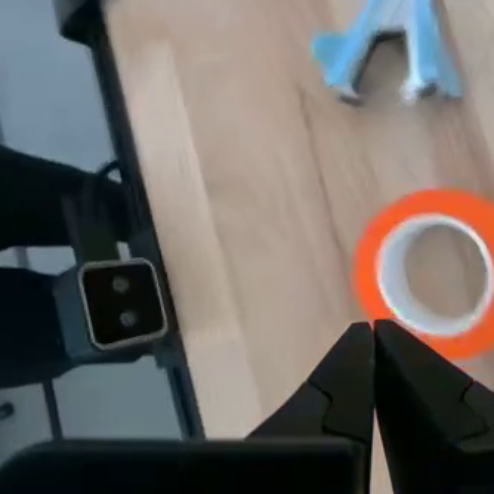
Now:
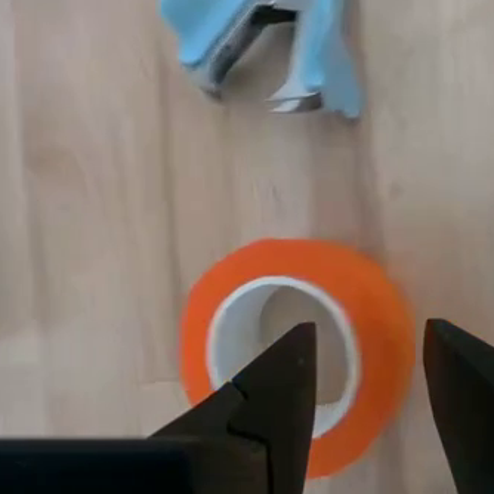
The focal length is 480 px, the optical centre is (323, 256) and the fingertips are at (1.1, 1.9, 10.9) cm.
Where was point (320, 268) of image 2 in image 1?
[453, 207]
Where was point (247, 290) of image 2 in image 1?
[402, 231]
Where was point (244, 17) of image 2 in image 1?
[367, 41]
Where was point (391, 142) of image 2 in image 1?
[489, 108]
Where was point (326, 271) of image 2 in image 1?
[458, 208]
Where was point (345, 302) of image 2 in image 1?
[479, 226]
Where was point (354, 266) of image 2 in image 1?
[480, 202]
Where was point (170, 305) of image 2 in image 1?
[338, 265]
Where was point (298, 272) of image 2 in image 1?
[438, 211]
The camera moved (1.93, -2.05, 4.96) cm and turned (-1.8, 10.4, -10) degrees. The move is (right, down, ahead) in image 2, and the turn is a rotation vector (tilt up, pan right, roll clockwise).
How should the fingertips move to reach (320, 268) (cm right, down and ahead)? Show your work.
In image 1: (453, 207)
Lens distortion: small
Corrected for the turn = (453, 207) rotated by (1.8, -10.4, 10) degrees = (371, 209)
Parallax in y = 209 - 268 = -59 px
Pixels from centre = 209 - 256 = -47 px
Depth = (focal length * move down - pixels from centre * move ahead) / parallax = (480 * (-2.05) - (-47) * 4.96) / (-59) = (-984 - (-233.12)) / (-59) = -750.88 / (-59) = 12.7 cm
Right of the camera = (x - centre x) * depth / focal length = (320 - 323) * 12.7 / 480 = -0.1 cm
Down from the camera = (y - centre y) * depth / focal length = (268 - 256) * 12.7 / 480 = 0.3 cm
From the fingertips = (right, down, depth) - fingertips = (-0.1, 0.3, 12.7) - (1.1, 1.9, 10.9) = (-1.2, -1.6, 1.8) cm
Between the fingers? no
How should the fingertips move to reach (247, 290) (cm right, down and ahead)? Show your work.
In image 1: (402, 231)
Lens distortion: small
Corrected for the turn = (402, 231) rotated by (1.8, -10.4, 10) degrees = (319, 223)
Parallax in x = 319 - 247 = 72 px
Pixels from centre = 319 - 323 = -4 px
Depth = (focal length * move right - pixels from centre * move ahead) / parallax = (480 * 1.93 - (-4) * 4.96) / 72 = (926.4 - (-19.84)) / 72 = 946.24 / 72 = 13.1 cm
Right of the camera = (x - centre x) * depth / focal length = (247 - 323) * 13.1 / 480 = -2.1 cm
Down from the camera = (y - centre y) * depth / focal length = (290 - 256) * 13.1 / 480 = 0.9 cm
From the fingertips = (right, down, depth) - fingertips = (-2.1, 0.9, 13.1) - (1.1, 1.9, 10.9) = (-3.2, -1.0, 2.2) cm
Between the fingers? no
